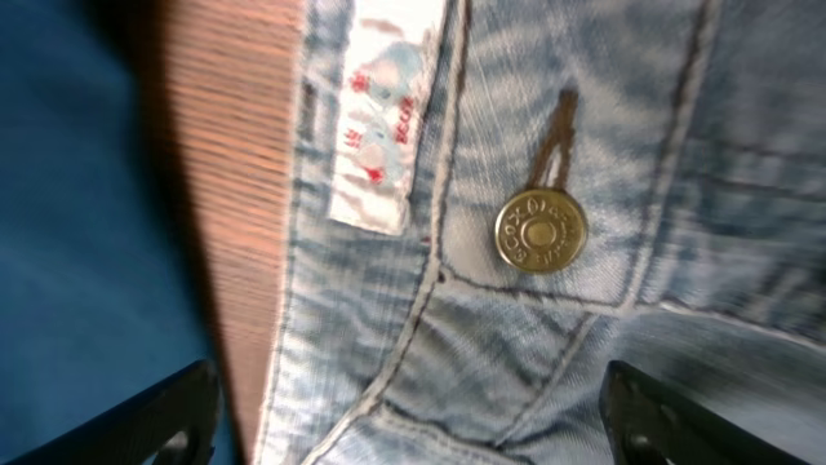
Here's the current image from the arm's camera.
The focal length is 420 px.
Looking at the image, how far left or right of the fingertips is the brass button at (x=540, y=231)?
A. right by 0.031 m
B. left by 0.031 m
A. right by 0.031 m
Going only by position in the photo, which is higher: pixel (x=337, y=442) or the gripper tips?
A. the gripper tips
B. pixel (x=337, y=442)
A. the gripper tips
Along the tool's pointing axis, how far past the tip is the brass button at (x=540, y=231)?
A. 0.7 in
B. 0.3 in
A. 0.7 in
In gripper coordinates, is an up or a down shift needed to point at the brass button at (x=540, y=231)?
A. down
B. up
B. up
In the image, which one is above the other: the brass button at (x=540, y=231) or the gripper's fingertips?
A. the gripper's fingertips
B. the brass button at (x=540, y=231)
B. the brass button at (x=540, y=231)
